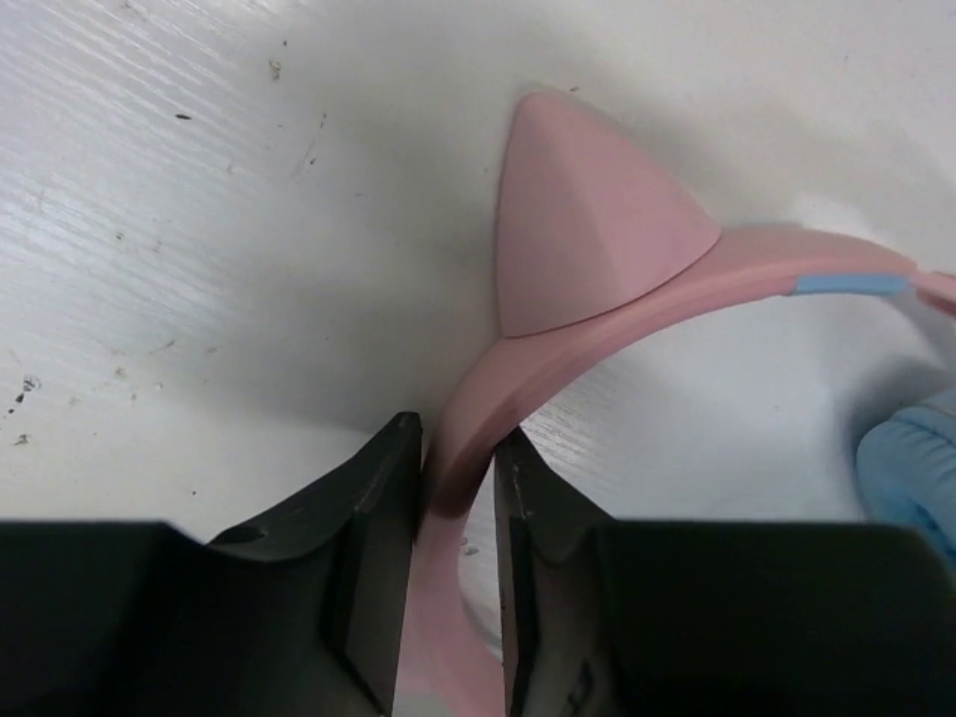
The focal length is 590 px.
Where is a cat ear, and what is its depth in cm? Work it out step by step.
Position in the image: (599, 227)
Edge pixels: (498, 215), (707, 215)
Span in pixels = 707 - 498 = 209 px
Physical span: about 4.6 cm
Depth = focal length * physical span / span in pixels = 590 * 4.6 / 209 = 13.0 cm
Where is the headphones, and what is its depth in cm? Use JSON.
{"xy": [613, 257], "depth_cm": 12.0}
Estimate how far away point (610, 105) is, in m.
0.122
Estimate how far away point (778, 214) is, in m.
0.142
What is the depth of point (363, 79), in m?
0.111
